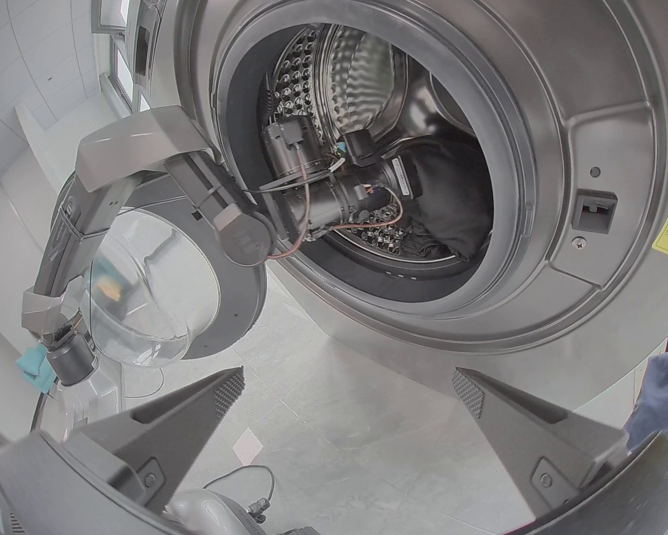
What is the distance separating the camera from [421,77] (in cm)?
26.3

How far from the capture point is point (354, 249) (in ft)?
1.167

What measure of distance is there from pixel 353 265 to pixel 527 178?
0.902ft

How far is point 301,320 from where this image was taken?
2.556 ft

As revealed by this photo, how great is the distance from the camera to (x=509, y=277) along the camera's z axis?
0.132 metres

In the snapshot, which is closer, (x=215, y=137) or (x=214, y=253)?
(x=215, y=137)

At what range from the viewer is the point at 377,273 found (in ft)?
1.093

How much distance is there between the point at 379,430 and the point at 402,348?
0.786ft

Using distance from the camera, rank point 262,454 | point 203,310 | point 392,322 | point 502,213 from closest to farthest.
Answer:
point 502,213 < point 392,322 < point 203,310 < point 262,454

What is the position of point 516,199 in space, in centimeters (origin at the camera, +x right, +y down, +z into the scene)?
(9.6, -3.5, 9.3)

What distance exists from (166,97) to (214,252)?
0.799ft

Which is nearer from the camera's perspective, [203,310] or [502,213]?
[502,213]

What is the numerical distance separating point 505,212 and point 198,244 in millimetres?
379

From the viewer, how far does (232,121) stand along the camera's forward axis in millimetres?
201

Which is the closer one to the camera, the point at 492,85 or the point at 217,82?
the point at 492,85

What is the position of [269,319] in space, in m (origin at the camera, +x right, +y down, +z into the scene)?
(-0.249, 0.202, 0.849)

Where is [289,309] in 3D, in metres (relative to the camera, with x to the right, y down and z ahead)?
(-0.169, 0.161, 0.842)

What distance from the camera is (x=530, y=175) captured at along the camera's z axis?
0.267 ft

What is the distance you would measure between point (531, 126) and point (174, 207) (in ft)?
1.276

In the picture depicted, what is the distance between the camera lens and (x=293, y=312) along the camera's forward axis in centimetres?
82.2

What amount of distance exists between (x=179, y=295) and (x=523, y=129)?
1.457 ft

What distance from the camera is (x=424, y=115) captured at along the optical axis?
12.26 inches

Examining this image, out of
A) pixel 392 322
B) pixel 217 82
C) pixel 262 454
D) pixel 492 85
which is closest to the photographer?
pixel 492 85
